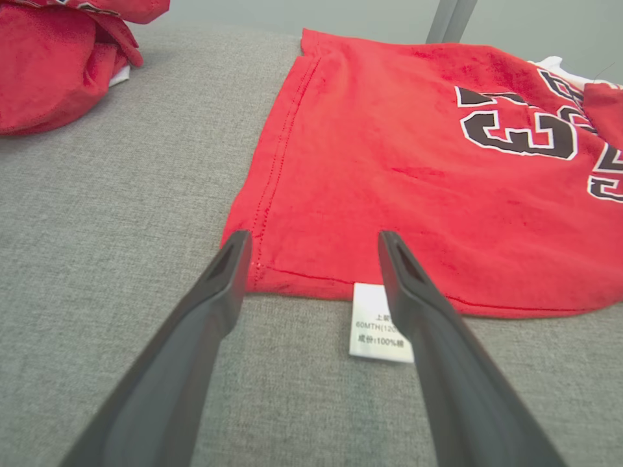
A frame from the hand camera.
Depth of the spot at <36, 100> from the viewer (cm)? The depth is 16 cm.
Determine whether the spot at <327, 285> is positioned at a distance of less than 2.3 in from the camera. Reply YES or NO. NO
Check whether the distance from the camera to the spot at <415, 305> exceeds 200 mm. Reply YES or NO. NO
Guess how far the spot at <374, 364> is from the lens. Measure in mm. Depth: 127 mm.
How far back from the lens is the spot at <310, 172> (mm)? The depth is 178 mm.
